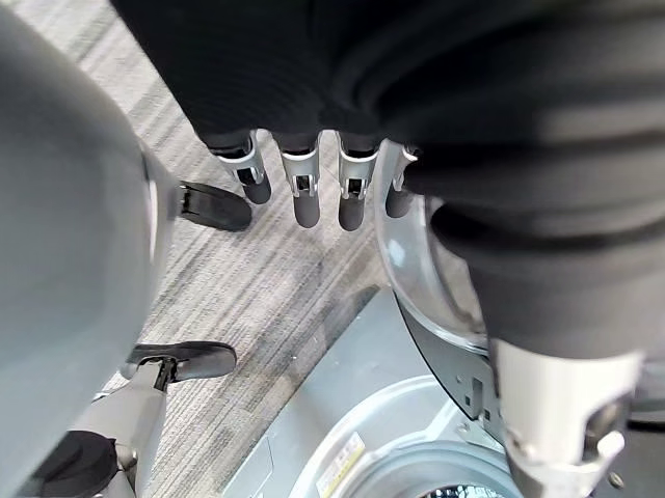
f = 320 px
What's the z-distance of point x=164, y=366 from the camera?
53.6 cm
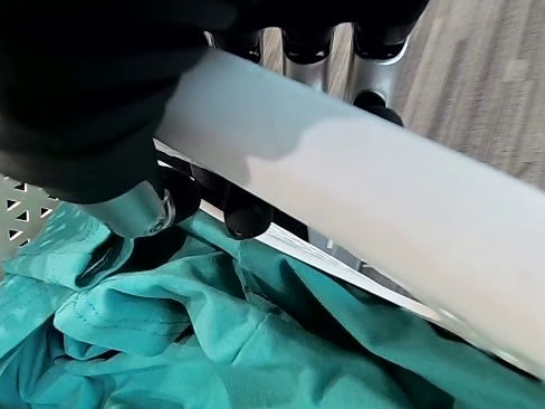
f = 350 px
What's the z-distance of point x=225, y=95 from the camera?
7.8 cm
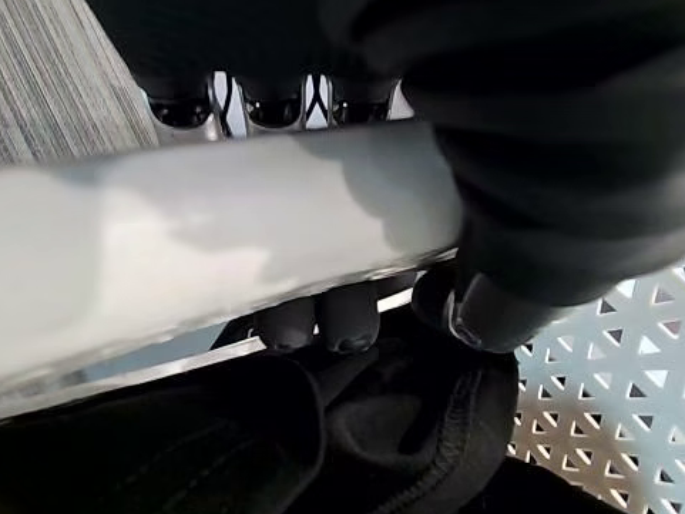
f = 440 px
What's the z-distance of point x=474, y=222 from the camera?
8.1 cm
